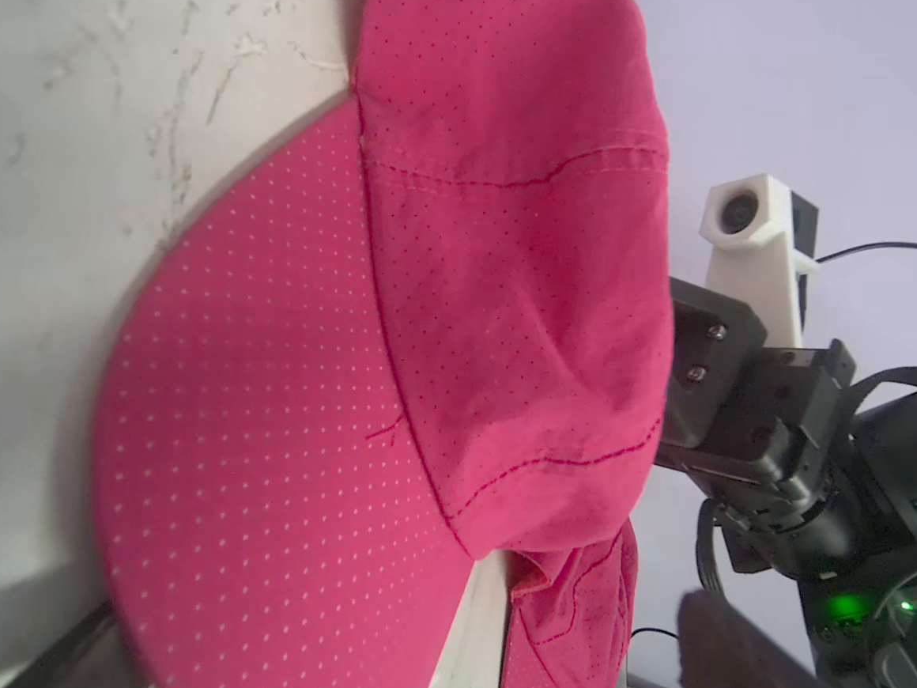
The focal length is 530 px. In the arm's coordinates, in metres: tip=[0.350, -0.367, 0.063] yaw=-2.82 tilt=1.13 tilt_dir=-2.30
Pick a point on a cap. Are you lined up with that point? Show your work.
Cap: pixel (382, 387)
Going straight down, the gripper lands at: (287, 578)
Gap right in the picture: about 0.034 m
Gap up in the picture: about 0.034 m
Picture right, in the arm's axes = (cos(yaw), sin(yaw)) = (cos(-2.82), sin(-2.82)) = (-0.949, -0.316)
Picture up, in the arm's axes = (-sin(yaw), cos(yaw)) = (0.316, -0.949)
Move = gap right * picture right + gap up * picture up = 0.034 * (-0.949, -0.316) + 0.034 * (0.316, -0.949) = (-0.022, -0.043) m
Goal = tip + move = (0.350, -0.367) + (-0.022, -0.043) = (0.328, -0.410) m
Length of the move = sqrt((-0.022)^2 + (-0.043)^2) = 0.048 m
Lined up (within 0.02 m)? 0.048 >= 0.02, so no
